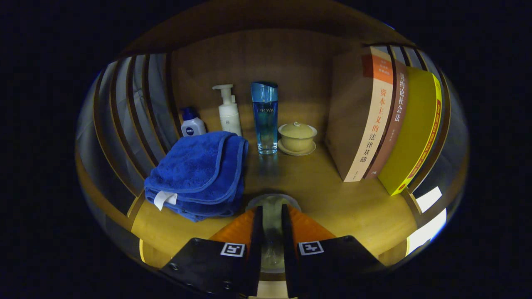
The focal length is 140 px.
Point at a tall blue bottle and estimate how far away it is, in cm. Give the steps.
Location: (264, 118)
Opposite edges: (254, 118), (277, 117)
Apparent span = √((277 − 254)² + (118 − 117)²) = 23 px
True span ≈ 4.9 cm
Distance = focal length × true span / apparent span = 140 × 4.9 / 23 = 29.8 cm
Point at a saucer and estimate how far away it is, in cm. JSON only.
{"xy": [296, 153], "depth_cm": 31.5}
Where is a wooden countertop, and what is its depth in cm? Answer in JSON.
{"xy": [340, 207], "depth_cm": 19.2}
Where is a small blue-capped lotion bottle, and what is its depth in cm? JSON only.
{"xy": [192, 124], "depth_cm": 30.8}
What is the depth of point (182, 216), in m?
0.176
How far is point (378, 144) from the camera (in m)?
0.190
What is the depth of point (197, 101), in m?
0.310
